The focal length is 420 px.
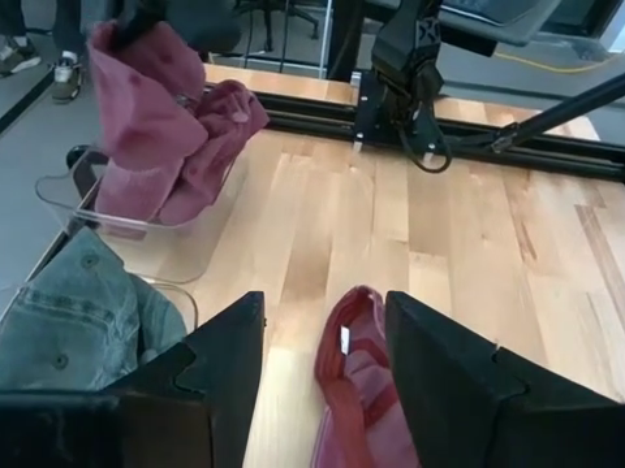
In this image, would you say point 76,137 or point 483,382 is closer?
point 483,382

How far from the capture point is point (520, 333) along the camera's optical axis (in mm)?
468

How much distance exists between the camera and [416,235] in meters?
0.553

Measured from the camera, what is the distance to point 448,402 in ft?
0.229

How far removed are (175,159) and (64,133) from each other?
6.392ft

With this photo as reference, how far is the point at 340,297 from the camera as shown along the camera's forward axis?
476mm

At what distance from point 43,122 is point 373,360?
2227 mm

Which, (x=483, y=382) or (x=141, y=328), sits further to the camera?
(x=141, y=328)

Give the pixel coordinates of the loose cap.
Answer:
(353, 377)

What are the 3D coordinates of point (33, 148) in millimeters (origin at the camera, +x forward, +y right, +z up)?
(1869, -1301, 398)

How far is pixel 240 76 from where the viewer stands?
774mm

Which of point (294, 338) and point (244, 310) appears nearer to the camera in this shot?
point (244, 310)

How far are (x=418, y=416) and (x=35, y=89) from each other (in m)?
2.746

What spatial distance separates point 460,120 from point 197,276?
52.3 centimetres

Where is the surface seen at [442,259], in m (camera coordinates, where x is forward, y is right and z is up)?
(0.529, 0.158, -0.031)

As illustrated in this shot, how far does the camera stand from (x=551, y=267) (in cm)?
53.8

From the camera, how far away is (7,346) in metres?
0.237

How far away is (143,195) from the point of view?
0.410 m
